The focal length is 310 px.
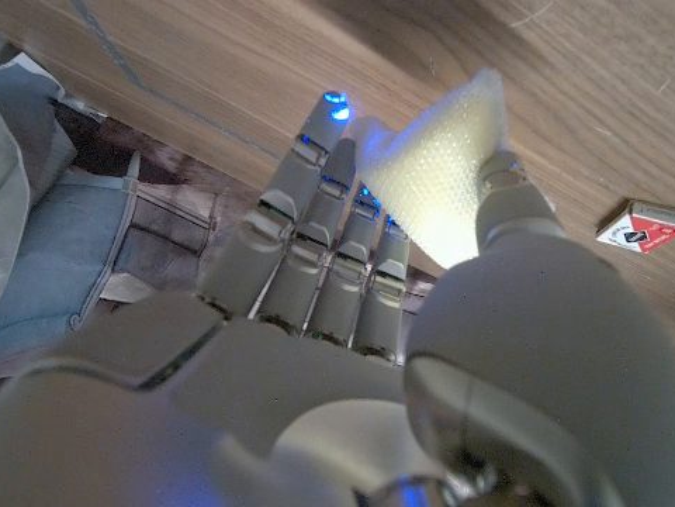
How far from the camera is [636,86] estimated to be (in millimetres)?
145

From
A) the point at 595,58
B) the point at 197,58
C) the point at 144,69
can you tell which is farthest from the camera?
the point at 144,69

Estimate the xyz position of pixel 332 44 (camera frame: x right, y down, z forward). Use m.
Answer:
(-0.003, -0.126, 0.208)

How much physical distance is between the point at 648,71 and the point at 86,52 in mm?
537

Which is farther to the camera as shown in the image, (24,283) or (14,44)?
(24,283)

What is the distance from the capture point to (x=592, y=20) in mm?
129

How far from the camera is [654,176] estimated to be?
188mm

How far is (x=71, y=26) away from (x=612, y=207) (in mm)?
539

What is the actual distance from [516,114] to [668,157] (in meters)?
0.085

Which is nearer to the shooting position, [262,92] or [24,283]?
[262,92]

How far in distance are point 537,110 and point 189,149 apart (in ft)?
2.002

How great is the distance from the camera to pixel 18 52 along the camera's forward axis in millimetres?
493

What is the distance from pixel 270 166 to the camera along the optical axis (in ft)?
1.654

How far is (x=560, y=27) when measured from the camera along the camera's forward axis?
137 mm

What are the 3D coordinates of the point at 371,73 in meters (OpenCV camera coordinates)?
(0.024, -0.113, 0.216)

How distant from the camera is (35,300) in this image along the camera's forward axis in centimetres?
58.4

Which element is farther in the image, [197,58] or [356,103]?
[197,58]

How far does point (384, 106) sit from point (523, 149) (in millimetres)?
105

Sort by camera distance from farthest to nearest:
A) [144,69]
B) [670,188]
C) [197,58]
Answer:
1. [144,69]
2. [197,58]
3. [670,188]

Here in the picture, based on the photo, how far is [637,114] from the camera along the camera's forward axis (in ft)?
0.516

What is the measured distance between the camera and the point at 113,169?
63.0cm

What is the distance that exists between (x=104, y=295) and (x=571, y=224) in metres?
0.778

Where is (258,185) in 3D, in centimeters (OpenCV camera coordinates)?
(-16.2, -12.9, 65.6)
